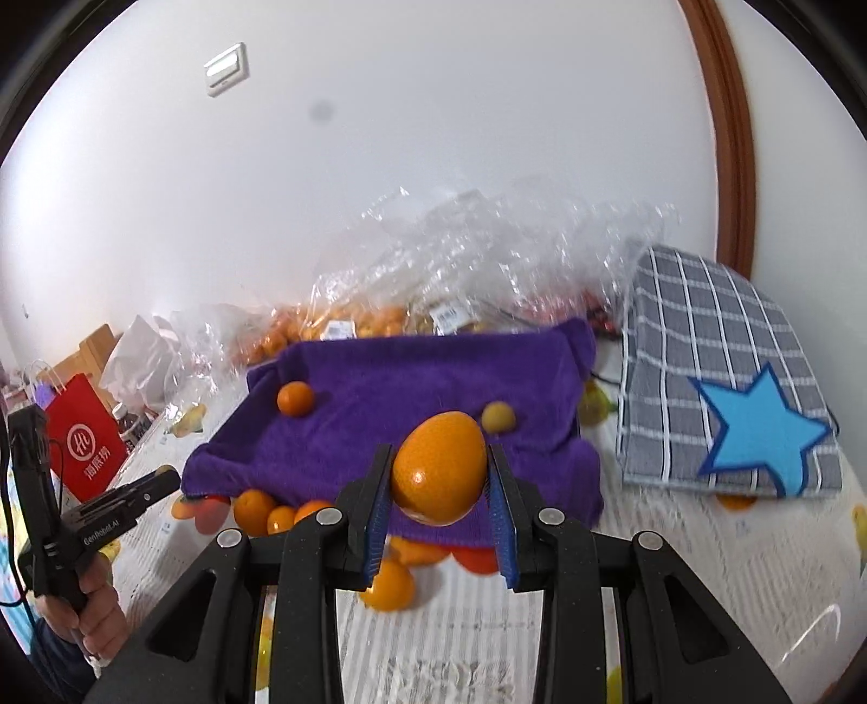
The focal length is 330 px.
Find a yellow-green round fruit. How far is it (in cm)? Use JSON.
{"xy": [498, 416], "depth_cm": 26.3}
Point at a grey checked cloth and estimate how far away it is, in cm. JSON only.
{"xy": [697, 319], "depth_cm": 27.9}
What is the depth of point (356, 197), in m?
0.452
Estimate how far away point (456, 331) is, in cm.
39.1
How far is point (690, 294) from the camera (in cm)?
29.6
